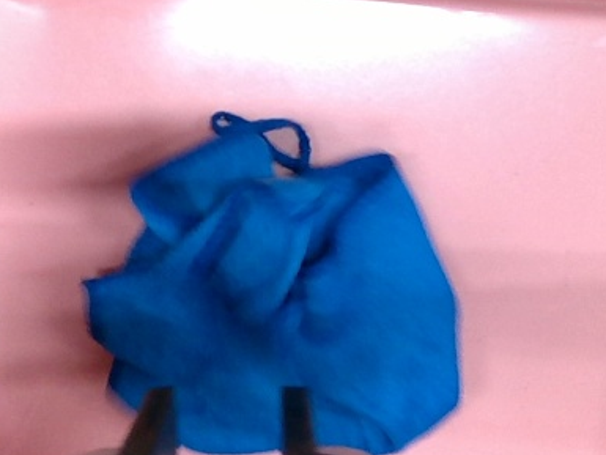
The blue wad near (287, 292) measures 5.8in across.
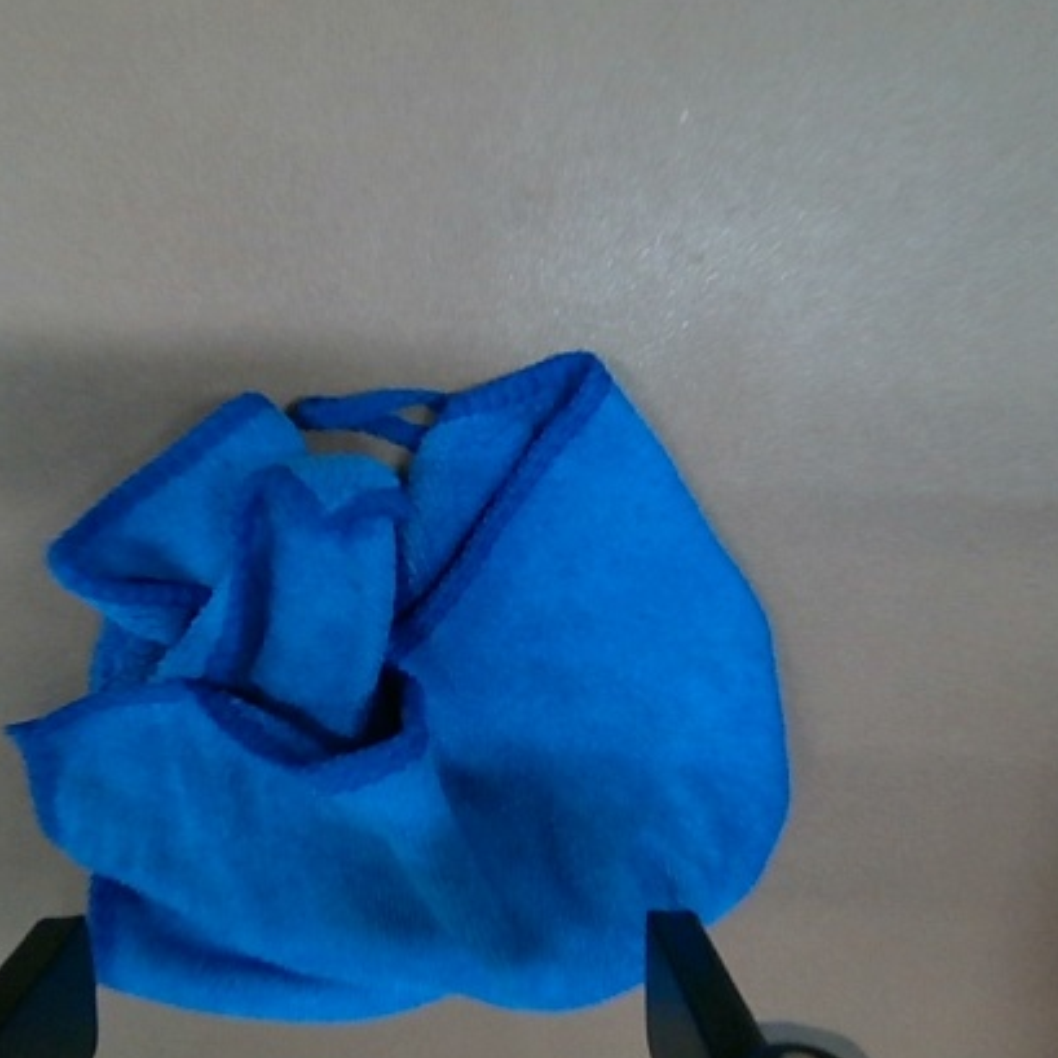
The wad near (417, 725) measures 6.2in across.
